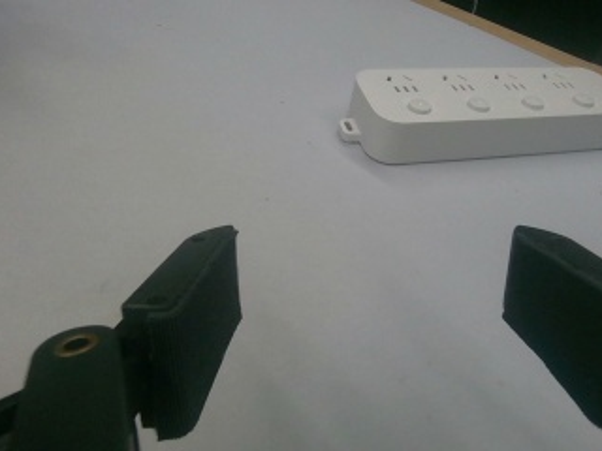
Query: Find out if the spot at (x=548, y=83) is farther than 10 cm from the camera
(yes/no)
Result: yes
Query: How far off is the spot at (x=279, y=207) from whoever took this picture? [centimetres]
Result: around 22.3 cm
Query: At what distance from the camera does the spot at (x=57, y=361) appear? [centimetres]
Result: around 6.1 cm
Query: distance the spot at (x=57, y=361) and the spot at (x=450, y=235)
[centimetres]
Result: around 19.5 cm
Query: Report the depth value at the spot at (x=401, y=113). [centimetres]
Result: around 24.0 cm
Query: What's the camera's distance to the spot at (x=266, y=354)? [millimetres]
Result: around 165 mm
